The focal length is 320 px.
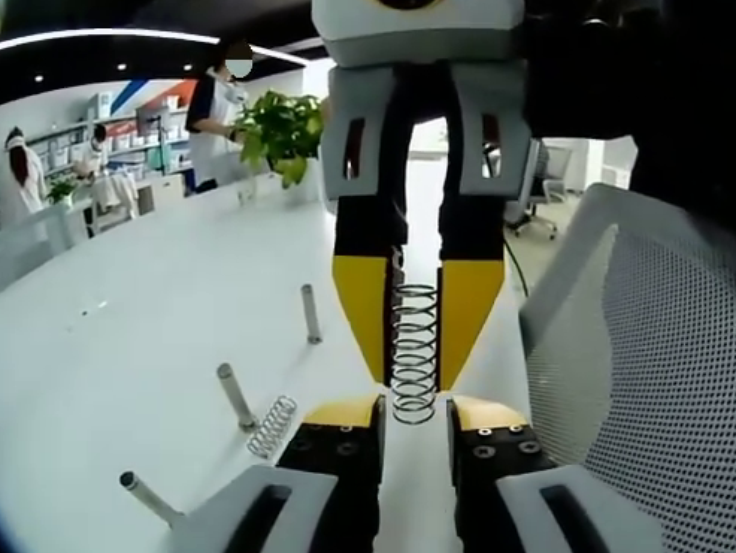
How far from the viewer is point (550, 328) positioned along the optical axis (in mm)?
260

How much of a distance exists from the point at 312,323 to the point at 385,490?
175 millimetres

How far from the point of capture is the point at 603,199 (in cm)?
21.9

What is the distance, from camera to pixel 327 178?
0.385 ft

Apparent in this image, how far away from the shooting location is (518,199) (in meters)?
0.100

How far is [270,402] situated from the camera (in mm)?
234

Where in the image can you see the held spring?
(415, 341)

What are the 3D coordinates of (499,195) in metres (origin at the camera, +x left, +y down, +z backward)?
(-0.046, -0.028, -0.101)

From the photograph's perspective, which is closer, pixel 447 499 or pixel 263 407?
pixel 447 499

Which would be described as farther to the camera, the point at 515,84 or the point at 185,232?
the point at 185,232

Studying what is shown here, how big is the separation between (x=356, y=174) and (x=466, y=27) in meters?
0.072

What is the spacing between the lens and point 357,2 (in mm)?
81

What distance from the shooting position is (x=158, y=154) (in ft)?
9.479

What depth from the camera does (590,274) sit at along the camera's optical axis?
0.741ft

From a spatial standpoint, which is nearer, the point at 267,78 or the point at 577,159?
the point at 577,159

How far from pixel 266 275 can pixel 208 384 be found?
229 mm

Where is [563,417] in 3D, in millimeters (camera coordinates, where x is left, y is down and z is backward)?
(-140, 107, -182)

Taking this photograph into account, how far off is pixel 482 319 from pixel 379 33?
11.2 centimetres
